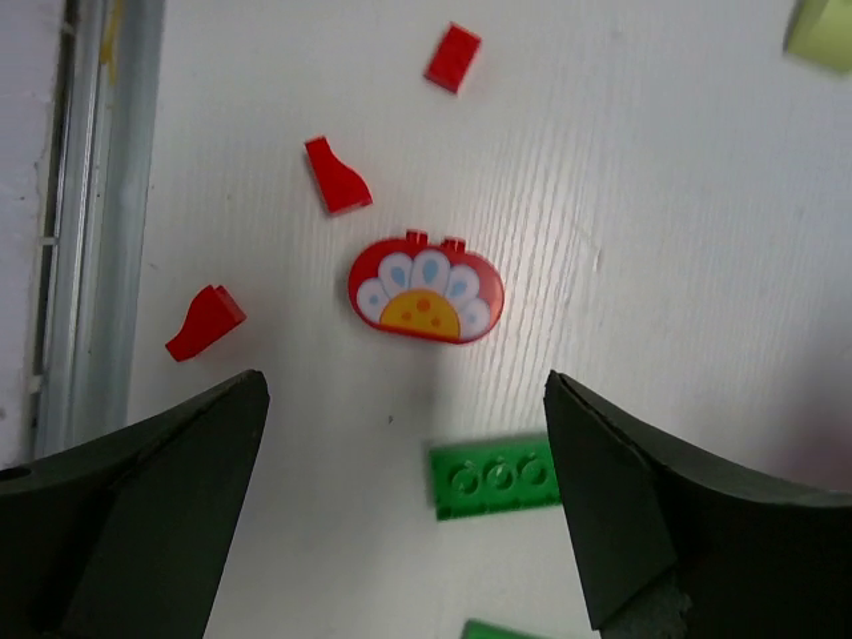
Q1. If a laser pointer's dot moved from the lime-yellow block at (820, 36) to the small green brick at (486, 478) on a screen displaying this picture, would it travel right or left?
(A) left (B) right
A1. A

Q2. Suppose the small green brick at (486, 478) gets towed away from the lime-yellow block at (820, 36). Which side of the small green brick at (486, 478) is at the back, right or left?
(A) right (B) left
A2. A

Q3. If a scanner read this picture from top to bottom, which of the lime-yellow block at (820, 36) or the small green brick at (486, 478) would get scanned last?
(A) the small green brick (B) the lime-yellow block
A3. A

